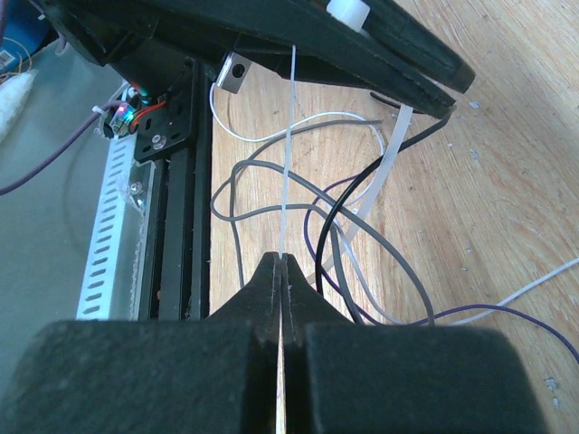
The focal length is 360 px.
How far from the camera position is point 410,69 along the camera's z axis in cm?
9.0

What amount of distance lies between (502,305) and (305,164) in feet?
0.53

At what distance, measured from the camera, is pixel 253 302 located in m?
0.09

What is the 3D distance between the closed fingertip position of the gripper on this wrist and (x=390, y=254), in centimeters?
9.3

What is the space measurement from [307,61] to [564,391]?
17.9cm

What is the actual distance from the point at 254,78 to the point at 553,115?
25.0 cm

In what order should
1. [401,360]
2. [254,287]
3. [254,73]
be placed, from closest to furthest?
1. [401,360]
2. [254,287]
3. [254,73]

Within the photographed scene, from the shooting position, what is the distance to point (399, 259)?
209 mm

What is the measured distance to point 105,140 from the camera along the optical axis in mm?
415

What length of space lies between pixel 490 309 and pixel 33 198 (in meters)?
0.49

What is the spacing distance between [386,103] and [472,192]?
97mm

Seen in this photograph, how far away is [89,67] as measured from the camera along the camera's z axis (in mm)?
528

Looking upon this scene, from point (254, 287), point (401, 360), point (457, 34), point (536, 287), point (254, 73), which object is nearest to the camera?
point (401, 360)

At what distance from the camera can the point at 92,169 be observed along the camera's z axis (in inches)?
15.72

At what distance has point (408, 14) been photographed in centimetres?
8.7

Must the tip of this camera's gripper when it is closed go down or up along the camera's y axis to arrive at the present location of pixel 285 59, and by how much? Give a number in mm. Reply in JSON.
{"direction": "up", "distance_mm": 82}

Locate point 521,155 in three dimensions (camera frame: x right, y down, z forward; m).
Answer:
(0.136, -0.038, 0.208)

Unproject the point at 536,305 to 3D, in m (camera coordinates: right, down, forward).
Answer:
(0.121, 0.042, 0.173)

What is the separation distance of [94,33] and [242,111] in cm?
13.9

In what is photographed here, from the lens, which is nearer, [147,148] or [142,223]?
[142,223]

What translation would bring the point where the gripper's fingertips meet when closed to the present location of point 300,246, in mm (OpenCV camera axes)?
(12, 1, 95)

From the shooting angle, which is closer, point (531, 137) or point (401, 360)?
point (401, 360)

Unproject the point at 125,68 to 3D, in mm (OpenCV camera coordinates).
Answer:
(-163, -148, 344)

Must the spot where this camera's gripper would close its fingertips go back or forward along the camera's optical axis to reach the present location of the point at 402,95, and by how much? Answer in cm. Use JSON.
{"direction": "back", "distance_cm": 5.6}

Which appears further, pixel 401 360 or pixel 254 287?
pixel 254 287

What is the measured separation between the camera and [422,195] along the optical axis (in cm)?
22.3

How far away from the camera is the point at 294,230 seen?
25.2 cm
